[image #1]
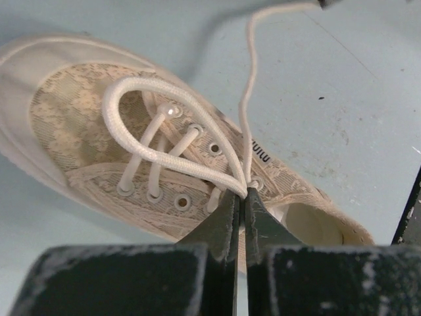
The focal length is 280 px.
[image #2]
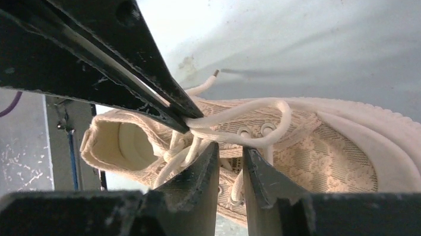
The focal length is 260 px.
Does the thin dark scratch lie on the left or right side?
right
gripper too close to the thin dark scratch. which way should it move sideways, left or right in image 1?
left
